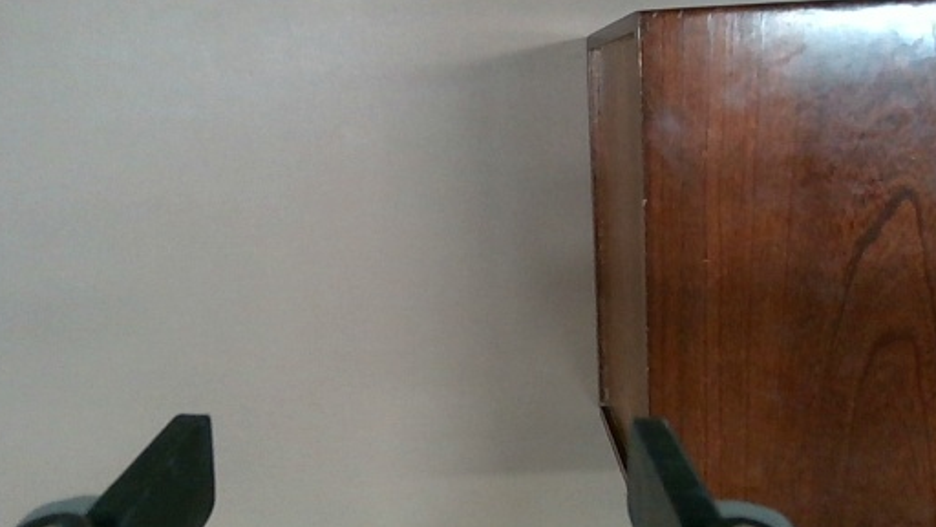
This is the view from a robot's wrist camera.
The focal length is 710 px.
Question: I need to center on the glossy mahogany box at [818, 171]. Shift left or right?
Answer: right

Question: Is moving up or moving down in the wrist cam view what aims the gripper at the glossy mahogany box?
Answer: up

